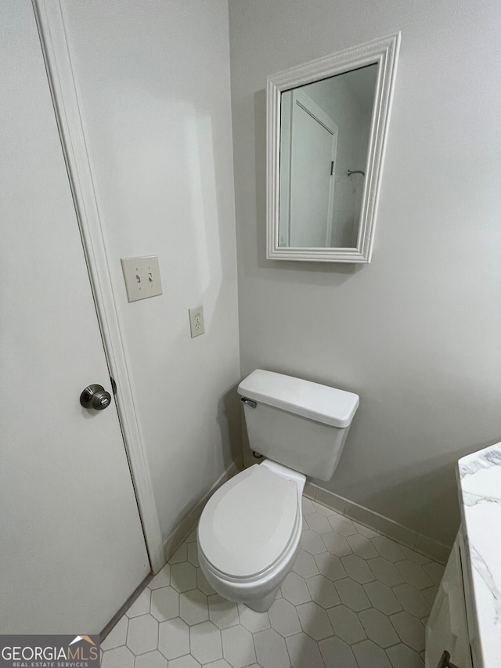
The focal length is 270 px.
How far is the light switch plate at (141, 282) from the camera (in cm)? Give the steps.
Opposite edges: (138, 257), (146, 299)
Real size ~ 12.8 cm
Size in pixels = sqrt((146 - 138)**2 + (299 - 257)**2) = 43 px
Depth = focal length * real size / size in pixels = 270 * 12.8 / 43 = 80.4 cm
